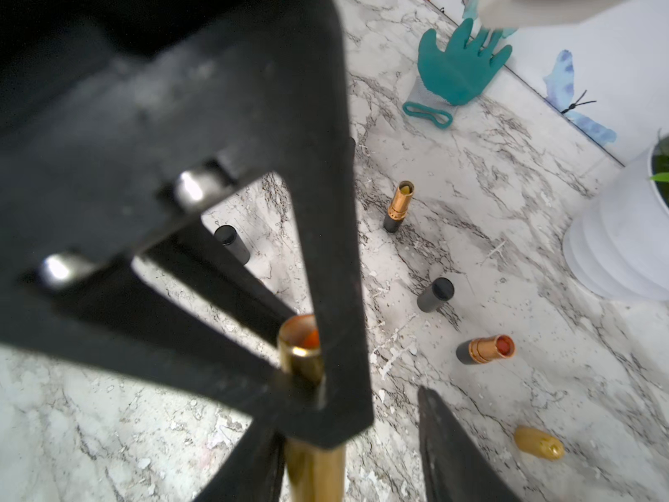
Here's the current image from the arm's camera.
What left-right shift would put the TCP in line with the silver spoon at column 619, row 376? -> silver spoon not visible
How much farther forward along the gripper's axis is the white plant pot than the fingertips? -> 15.4 cm
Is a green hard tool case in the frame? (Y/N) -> N
